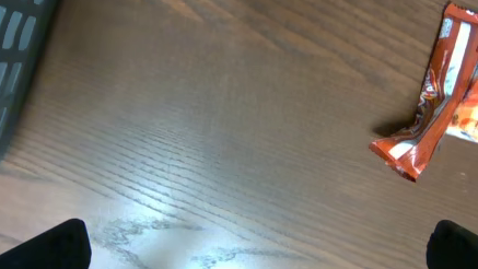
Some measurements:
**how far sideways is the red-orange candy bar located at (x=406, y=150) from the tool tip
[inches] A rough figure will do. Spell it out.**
Right five inches

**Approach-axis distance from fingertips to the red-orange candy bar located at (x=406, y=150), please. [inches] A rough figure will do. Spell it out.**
Eight inches

